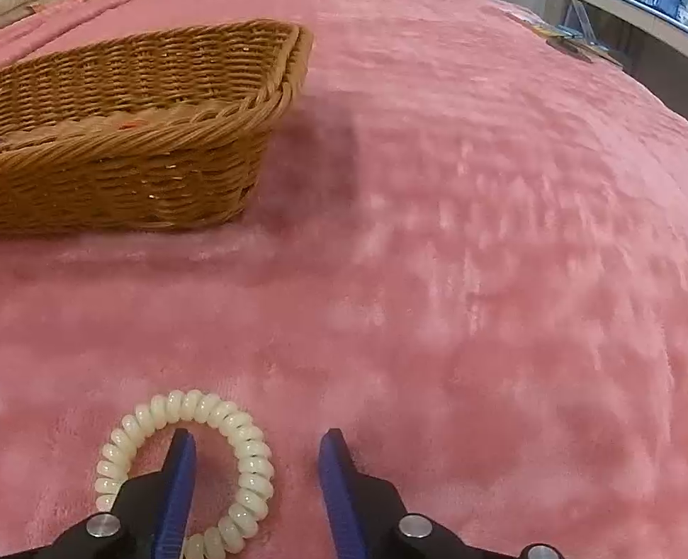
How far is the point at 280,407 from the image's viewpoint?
12.8 centimetres

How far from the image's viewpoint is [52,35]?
57.4cm

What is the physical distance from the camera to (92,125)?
0.258m

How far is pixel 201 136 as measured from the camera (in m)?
0.130

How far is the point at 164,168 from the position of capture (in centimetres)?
14.2

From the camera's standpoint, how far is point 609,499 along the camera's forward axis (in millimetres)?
112

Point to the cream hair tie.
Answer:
(234, 438)

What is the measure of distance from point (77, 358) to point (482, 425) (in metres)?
0.141

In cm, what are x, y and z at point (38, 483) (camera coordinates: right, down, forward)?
(-9.1, 6.1, 9.8)

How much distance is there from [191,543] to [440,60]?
1.488ft

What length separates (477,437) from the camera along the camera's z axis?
0.126 metres

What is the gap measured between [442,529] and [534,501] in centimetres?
5.8

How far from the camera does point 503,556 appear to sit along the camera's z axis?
0.233ft

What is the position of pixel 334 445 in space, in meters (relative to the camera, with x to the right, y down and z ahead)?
(-0.001, 0.041, 0.104)

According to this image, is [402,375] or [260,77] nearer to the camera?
[402,375]

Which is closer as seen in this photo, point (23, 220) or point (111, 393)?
point (111, 393)

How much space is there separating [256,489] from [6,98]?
0.358 m

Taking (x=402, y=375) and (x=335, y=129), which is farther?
(x=335, y=129)
